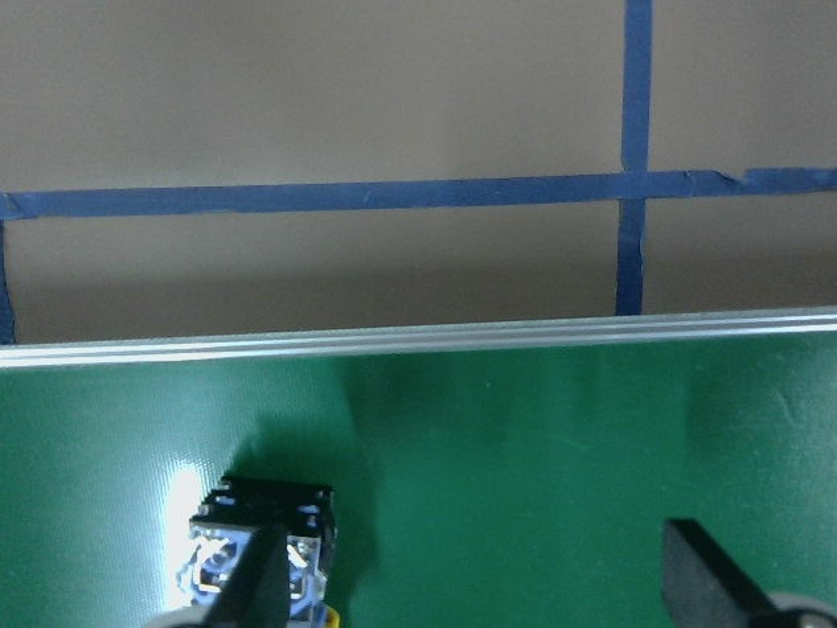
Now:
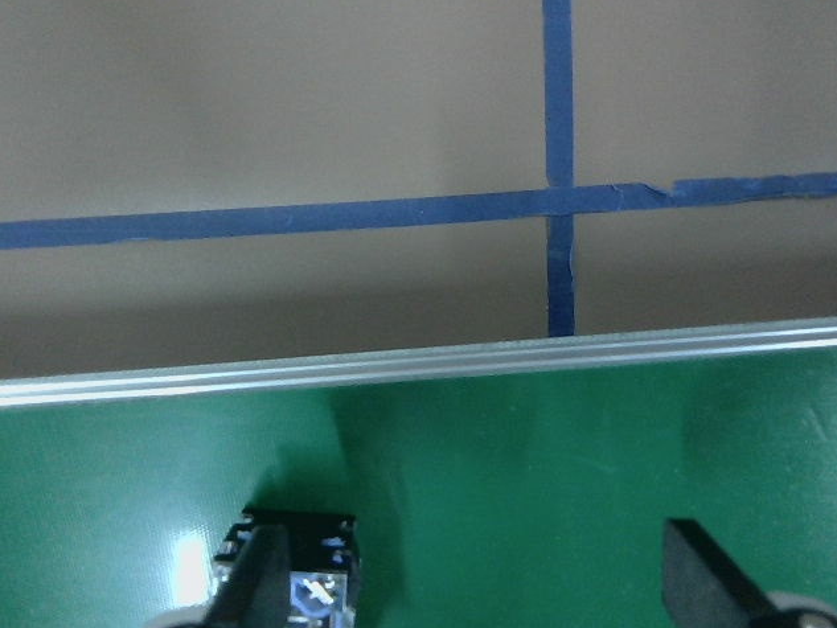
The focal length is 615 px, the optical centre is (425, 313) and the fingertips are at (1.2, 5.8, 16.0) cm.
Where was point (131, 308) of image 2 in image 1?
[204, 279]
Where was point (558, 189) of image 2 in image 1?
[632, 174]
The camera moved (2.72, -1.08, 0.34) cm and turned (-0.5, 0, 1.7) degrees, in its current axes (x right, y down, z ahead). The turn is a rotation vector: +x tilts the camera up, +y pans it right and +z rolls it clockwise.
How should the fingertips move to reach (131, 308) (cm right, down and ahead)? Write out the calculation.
Same point in image 1: (204, 279)
Lens distortion: small
With the camera's turn undone = (204, 279) rotated by (0.5, 0, -1.7) degrees = (203, 280)
Parallax in x = 203 - 131 = 72 px
Pixels from centre = 203 - 425 = -222 px
Depth = (focal length * move right - pixels from centre * move ahead) / parallax = (615 * 2.72 - (-222) * 0.34) / 72 = (1672.8 - (-75.48)) / 72 = 1748.28 / 72 = 24.3 cm
Right of the camera = (x - centre x) * depth / focal length = (131 - 425) * 24.3 / 615 = -11.6 cm
Down from the camera = (y - centre y) * depth / focal length = (308 - 313) * 24.3 / 615 = -0.2 cm
Offset = (right, down, depth) - fingertips = (-11.6, -0.2, 24.3) - (1.2, 5.8, 16.0) = (-12.8, -6.0, 8.3) cm
Between the fingers? no
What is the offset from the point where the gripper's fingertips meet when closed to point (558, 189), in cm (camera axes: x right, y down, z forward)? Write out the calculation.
Same point in image 1: (632, 174)
Lens distortion: small
With the camera's turn undone = (632, 174) rotated by (0.5, 0, -1.7) degrees = (628, 162)
Parallax in x = 628 - 558 = 70 px
Pixels from centre = 628 - 425 = 203 px
Depth = (focal length * move right - pixels from centre * move ahead) / parallax = (615 * 2.72 - 203 * 0.34) / 70 = (1672.8 - 69.02) / 70 = 1603.78 / 70 = 22.9 cm
Right of the camera = (x - centre x) * depth / focal length = (558 - 425) * 22.9 / 615 = 5.0 cm
Down from the camera = (y - centre y) * depth / focal length = (189 - 313) * 22.9 / 615 = -4.6 cm
Offset = (right, down, depth) - fingertips = (5.0, -4.6, 22.9) - (1.2, 5.8, 16.0) = (3.8, -10.4, 6.9) cm
Between the fingers? no
